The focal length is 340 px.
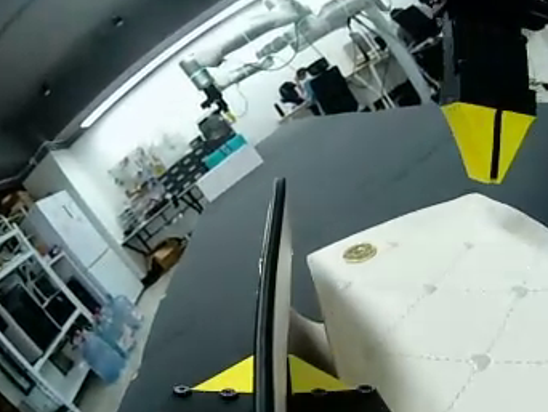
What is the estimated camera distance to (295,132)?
1790mm

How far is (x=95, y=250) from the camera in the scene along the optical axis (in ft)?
15.136

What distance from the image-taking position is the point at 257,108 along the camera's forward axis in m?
5.711

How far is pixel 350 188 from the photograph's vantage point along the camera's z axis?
0.541 m

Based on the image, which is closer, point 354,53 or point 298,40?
point 298,40

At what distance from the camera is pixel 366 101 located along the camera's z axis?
200.87 inches

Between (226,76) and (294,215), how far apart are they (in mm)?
2021

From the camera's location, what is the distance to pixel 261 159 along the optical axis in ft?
5.219

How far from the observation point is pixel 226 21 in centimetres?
541.7

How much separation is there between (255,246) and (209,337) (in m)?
0.222

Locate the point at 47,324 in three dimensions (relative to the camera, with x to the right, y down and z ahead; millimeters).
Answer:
(-2492, 1234, 2940)

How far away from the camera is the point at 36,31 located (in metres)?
3.131

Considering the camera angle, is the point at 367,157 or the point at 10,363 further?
the point at 10,363

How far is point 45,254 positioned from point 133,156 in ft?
8.360

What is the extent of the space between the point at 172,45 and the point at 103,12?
1394mm

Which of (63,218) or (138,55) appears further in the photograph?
(138,55)

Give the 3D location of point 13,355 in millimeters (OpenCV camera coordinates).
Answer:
(-2387, 1285, 2186)

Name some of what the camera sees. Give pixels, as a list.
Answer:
- quilted panel (515,356)
